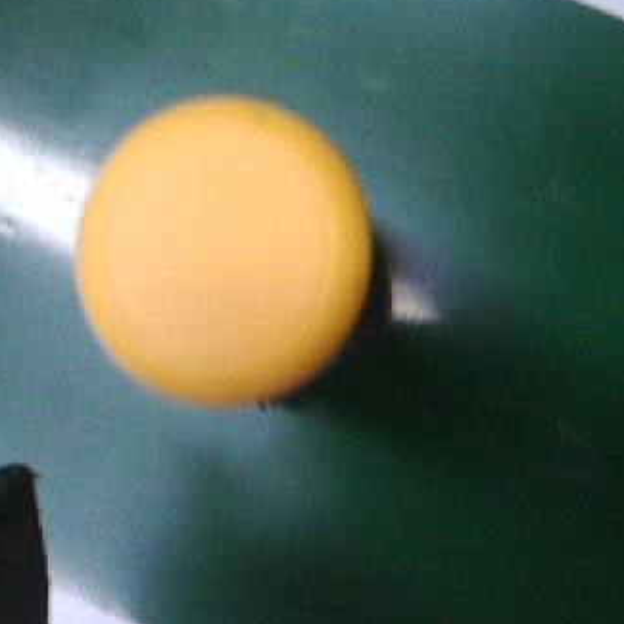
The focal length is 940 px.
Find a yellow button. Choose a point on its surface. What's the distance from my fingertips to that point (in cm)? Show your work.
Where the fingertips would meet: at (378, 531), depth: about 11.7 cm
Yellow button: at (227, 254), depth: about 11.4 cm
Forward = object depth - fingertip depth = 11.4 - 11.7 = -0.3 cm
Right of the fingertips: about -1.8 cm
Down from the fingertips: about -3.4 cm
Straight-line distance = sqrt(forward^2 + right^2 + down^2) = sqrt((-0.3)^2 + (-1.8)^2 + (-3.4)^2) = 3.9 cm
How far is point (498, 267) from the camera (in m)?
0.190
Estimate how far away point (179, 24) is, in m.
0.197
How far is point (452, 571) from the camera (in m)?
0.185
